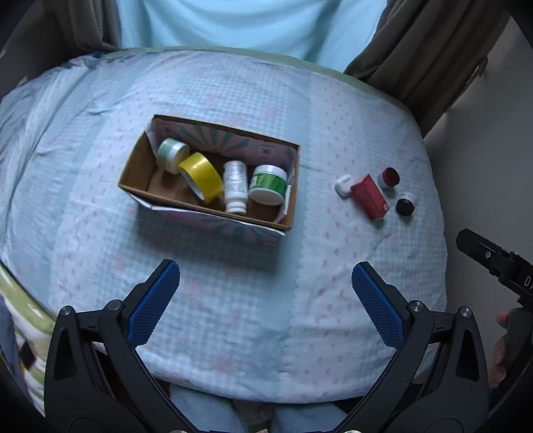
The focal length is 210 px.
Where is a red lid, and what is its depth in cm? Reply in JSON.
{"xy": [391, 178], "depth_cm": 46.6}
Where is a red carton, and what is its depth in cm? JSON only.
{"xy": [367, 193], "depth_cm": 42.5}
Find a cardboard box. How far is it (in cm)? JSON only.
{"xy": [265, 224], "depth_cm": 32.1}
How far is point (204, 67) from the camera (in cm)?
56.2
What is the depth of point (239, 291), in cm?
35.8
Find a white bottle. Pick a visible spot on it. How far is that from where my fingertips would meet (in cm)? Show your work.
Where the fingertips would meet: pixel (266, 256), depth ≈ 13.1 cm
White bottle: pixel (236, 179), depth ≈ 39.0 cm
Ahead = object depth − fingertip depth = 39.0 − 13.1 = 25.9 cm
Right of the fingertips ≈ -5.9 cm
Down from the fingertips ≈ -8.0 cm
Straight-line distance = √(ahead² + right² + down²) = √(25.9² + (-5.9)² + (-8.0)²) = 27.7 cm
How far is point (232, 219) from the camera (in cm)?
31.4
